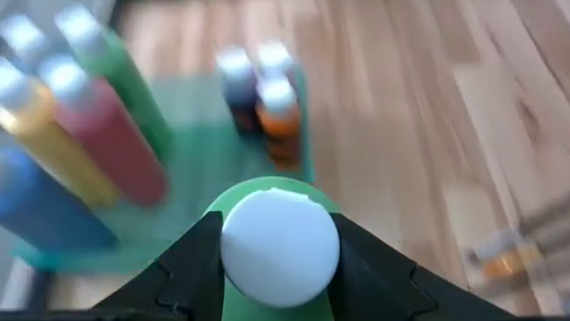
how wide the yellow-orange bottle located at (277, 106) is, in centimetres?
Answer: 3.4 centimetres
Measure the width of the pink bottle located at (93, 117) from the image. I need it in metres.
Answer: 0.043 metres
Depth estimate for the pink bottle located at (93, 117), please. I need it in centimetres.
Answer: 28.3 centimetres
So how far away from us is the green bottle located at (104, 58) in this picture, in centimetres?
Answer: 31.4 centimetres
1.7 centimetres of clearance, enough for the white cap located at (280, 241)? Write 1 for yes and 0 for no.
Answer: 0
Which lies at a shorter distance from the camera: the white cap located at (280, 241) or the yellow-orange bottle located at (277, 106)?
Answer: The white cap
